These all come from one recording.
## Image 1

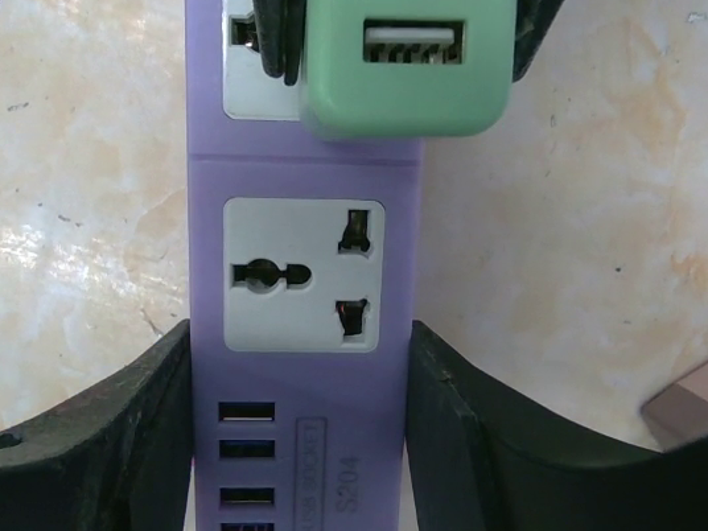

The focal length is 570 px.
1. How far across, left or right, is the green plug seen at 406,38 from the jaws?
1.4 cm to the right to line up with the green plug seen at 406,38.
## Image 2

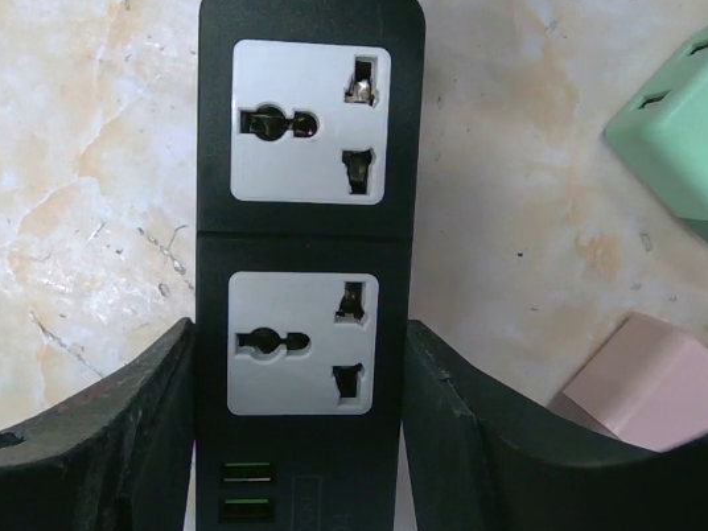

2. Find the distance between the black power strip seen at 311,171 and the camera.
Roughly 12.3 cm from the viewpoint.
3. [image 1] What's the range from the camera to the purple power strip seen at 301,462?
I'd say 12.7 cm.
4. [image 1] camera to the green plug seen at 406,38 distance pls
Roughly 6.7 cm from the viewpoint.
